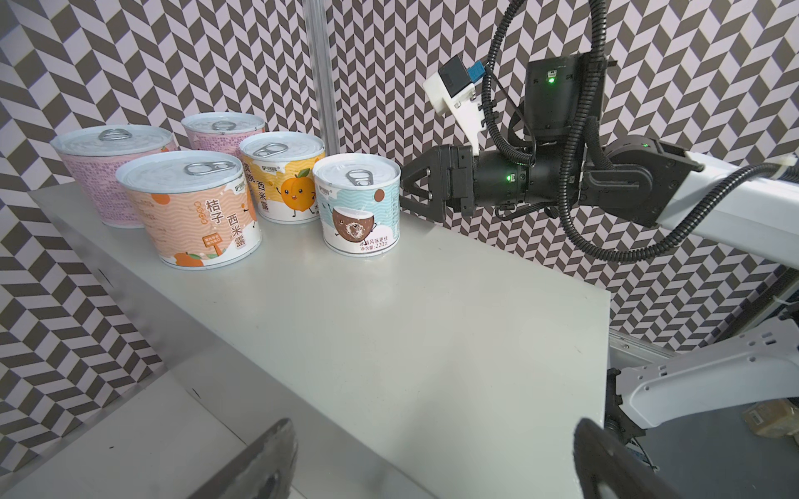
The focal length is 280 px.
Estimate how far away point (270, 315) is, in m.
0.196
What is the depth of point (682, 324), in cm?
63.7
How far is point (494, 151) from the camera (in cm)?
29.9
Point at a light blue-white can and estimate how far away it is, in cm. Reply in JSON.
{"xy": [356, 181], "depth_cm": 23.0}
